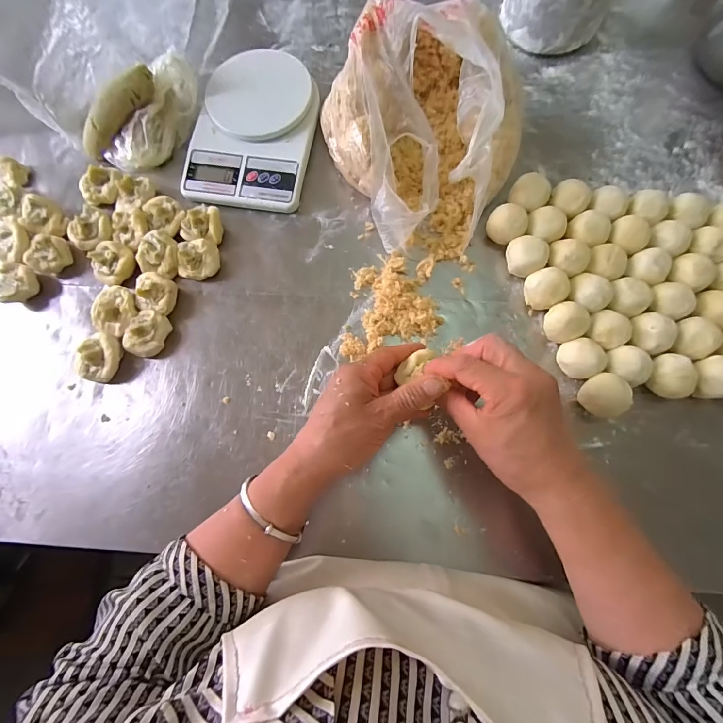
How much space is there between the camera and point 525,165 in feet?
1.503

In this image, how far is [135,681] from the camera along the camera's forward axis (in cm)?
23.8

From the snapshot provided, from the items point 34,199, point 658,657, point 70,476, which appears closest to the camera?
point 658,657

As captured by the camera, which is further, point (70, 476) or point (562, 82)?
point (562, 82)

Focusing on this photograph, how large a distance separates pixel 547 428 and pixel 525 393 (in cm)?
3.0

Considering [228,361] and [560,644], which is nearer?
[560,644]

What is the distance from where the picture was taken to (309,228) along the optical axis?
448 mm

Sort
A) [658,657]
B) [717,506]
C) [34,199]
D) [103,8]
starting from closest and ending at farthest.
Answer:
1. [658,657]
2. [717,506]
3. [34,199]
4. [103,8]

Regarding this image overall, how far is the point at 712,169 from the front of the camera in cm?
44.9

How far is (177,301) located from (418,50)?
16.07 inches

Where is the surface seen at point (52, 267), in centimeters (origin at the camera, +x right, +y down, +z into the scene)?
(-36.6, -11.1, 42.3)

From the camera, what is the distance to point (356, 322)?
1.373 ft

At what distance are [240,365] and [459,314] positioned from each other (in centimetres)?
26.1

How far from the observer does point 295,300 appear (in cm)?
42.8

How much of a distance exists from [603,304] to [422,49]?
355mm

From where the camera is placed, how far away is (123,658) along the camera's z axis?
24.5 centimetres

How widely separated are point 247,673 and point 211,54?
2.321ft

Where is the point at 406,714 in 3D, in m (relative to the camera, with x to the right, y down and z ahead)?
(0.023, 0.182, 0.183)

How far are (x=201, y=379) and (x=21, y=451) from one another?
0.206m

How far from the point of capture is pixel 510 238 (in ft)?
1.337

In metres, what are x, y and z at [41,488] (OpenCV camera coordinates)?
(-0.344, 0.136, 0.382)

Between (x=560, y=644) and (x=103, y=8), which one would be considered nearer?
(x=560, y=644)

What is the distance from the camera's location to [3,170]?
447 millimetres
